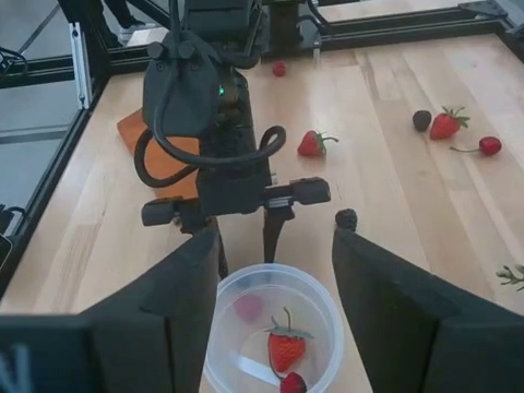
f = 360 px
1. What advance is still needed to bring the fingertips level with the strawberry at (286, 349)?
14.1 centimetres.
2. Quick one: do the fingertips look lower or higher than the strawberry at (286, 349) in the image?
Higher.
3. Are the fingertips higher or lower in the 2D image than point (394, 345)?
Higher.
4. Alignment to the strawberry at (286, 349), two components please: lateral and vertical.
2.7 centimetres right, 17.4 centimetres down.
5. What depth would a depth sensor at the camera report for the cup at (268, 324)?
32.6 centimetres.
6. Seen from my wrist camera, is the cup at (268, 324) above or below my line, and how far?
17.0 centimetres down.
